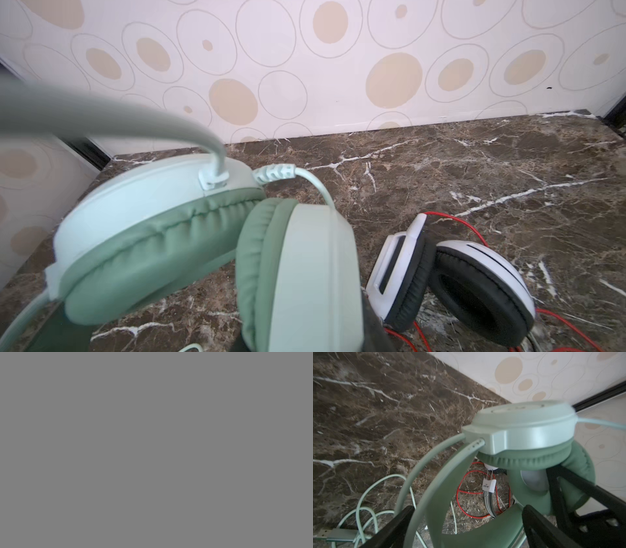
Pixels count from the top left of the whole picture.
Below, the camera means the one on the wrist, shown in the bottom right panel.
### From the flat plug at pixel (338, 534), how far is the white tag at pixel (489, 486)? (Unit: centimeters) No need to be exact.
30cm

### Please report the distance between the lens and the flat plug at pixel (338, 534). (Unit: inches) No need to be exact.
7in

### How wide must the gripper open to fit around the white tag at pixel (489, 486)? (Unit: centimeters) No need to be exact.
4cm

